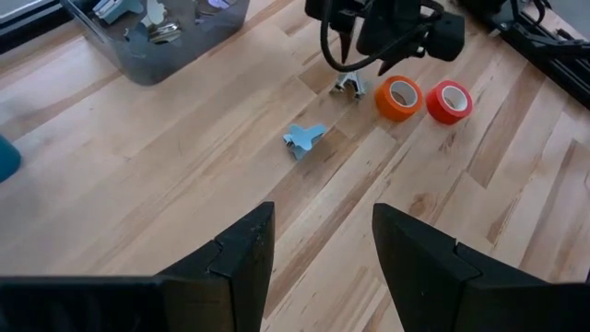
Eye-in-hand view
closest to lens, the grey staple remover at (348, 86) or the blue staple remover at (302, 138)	blue staple remover
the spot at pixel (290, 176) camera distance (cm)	36.3
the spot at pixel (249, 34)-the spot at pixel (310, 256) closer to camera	spot at pixel (310, 256)
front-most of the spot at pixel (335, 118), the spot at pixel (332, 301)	spot at pixel (332, 301)
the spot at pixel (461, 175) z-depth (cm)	42.9
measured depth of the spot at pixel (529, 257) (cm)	41.0
